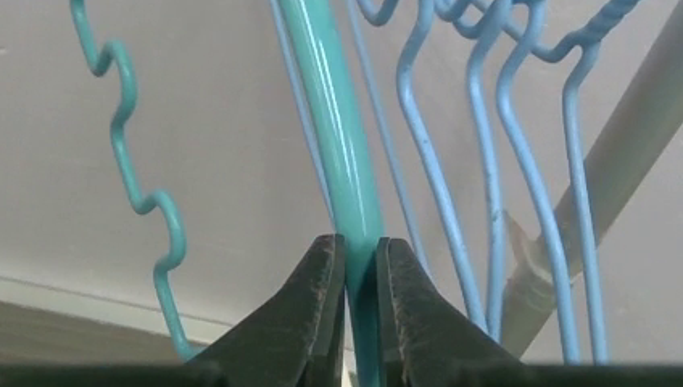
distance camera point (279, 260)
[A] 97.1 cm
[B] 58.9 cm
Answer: [B]
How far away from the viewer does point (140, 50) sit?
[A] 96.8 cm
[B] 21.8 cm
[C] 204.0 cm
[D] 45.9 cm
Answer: [D]
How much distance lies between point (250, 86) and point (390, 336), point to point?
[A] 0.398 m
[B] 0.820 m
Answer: [A]
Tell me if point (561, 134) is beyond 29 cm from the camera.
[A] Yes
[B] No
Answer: [A]
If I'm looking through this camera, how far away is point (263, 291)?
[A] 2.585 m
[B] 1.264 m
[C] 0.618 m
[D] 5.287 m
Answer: [C]
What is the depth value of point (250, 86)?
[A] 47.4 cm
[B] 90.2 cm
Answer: [A]
